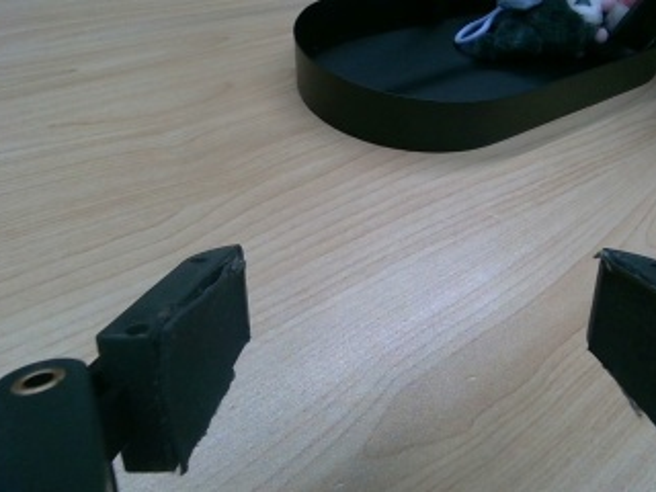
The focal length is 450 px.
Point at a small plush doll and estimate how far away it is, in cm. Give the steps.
Pixel: (534, 27)
Edge pixels: (462, 30), (605, 30)
Size in pixels = 605 − 462 = 143 px
True size ≈ 9.9 cm
Distance from the camera = focal length × true size ÷ size in pixels = 450 × 9.9 ÷ 143 = 31.2 cm
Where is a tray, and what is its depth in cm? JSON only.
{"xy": [443, 115], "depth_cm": 22.5}
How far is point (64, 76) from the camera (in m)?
0.27
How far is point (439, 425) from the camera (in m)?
0.14
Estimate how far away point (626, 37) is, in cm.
29.9
